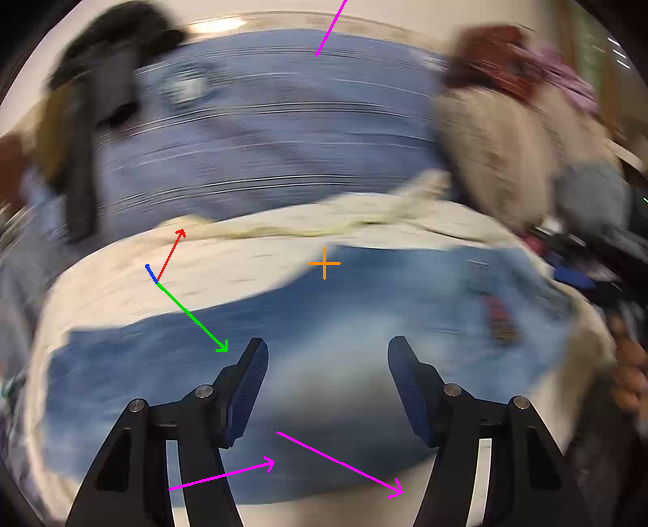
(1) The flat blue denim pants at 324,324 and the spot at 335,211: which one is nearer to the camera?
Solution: the flat blue denim pants at 324,324
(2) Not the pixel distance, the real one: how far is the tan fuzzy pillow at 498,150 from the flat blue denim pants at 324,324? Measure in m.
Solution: 0.381 m
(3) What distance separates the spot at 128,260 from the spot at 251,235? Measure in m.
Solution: 0.248 m
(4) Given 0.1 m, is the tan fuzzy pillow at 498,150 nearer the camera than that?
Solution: no
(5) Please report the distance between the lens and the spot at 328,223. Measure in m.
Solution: 0.448 m
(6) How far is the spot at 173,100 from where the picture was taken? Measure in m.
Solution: 0.329 m
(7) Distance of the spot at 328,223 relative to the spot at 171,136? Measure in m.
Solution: 0.349 m
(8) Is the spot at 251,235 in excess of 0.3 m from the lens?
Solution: yes
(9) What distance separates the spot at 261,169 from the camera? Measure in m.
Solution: 0.413 m
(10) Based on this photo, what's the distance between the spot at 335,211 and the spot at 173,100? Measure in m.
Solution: 0.400 m
